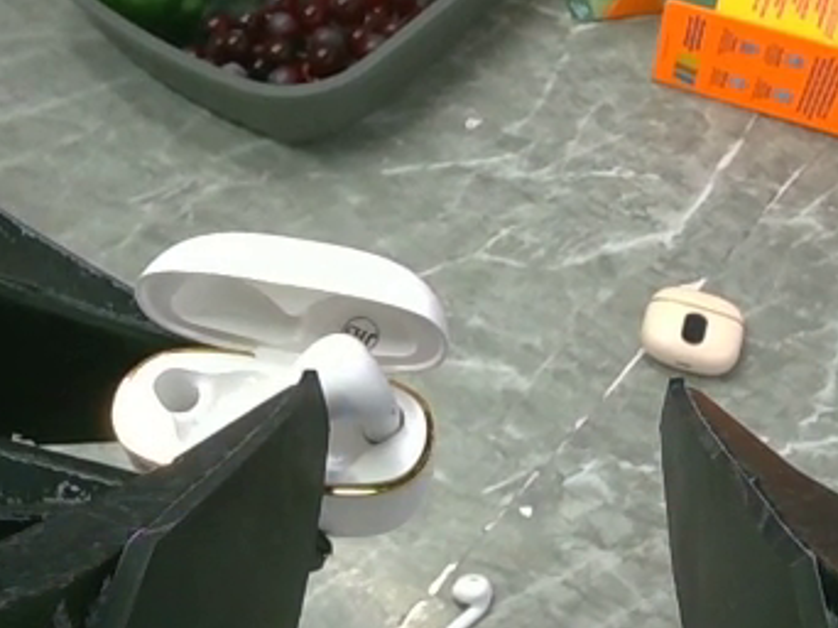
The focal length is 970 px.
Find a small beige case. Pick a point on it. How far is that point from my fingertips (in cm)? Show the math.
Where the fingertips would meet: pixel (487, 408), depth ≈ 14.9 cm
Small beige case: pixel (692, 329), depth ≈ 50.8 cm
Forward = object depth - fingertip depth = 50.8 - 14.9 = 35.9 cm
Right of the fingertips ≈ 9.5 cm
Down from the fingertips ≈ 0.3 cm
Total distance = √(forward² + right² + down²) = √(35.9² + 9.5² + 0.3²) = 37.1 cm
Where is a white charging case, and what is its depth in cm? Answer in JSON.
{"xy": [251, 295], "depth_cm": 16.3}
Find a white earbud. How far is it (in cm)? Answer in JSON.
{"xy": [474, 594], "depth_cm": 44.3}
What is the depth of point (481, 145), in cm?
60.4
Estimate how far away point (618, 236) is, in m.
0.57
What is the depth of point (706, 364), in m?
0.51
